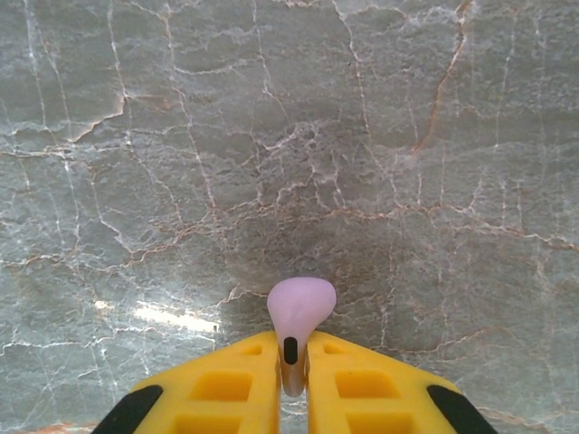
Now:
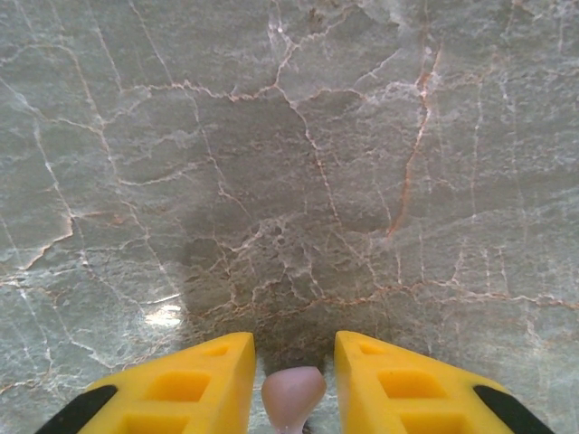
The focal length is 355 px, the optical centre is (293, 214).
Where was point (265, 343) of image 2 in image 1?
[282, 247]
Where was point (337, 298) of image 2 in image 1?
[357, 211]
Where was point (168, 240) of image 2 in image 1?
[208, 131]
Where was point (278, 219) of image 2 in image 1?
[312, 123]
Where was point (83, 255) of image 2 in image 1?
[128, 135]
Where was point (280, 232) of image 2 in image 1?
[312, 137]
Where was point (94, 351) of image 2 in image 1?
[120, 233]
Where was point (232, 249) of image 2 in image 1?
[266, 147]
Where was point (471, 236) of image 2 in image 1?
[492, 165]
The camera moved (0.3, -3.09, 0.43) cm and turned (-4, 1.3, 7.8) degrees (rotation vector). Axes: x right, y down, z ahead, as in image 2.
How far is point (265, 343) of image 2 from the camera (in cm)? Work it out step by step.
Same point in image 1: (282, 247)
Lens distortion: small
Corrected for the turn = (282, 247) rotated by (4, -1.3, -7.8) degrees = (277, 224)
Parallax in y = 224 - 343 = -119 px
Pixels from centre = 224 - 214 = 10 px
Depth = (focal length * move down - pixels from centre * move ahead) / parallax = (355 * (-3.09) - 10 * 0.43) / (-119) = (-1096.95 - 4.3) / (-119) = -1101.25 / (-119) = 9.3 cm
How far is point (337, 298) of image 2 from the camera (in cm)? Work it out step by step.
Same point in image 1: (357, 211)
Lens distortion: small
Corrected for the turn = (357, 211) rotated by (4, -1.3, -7.8) degrees = (346, 178)
Parallax in y = 178 - 298 = -120 px
Pixels from centre = 178 - 214 = -36 px
Depth = (focal length * move down - pixels from centre * move ahead) / parallax = (355 * (-3.09) - (-36) * 0.43) / (-120) = (-1096.95 - (-15.48)) / (-120) = -1081.47 / (-120) = 9.0 cm
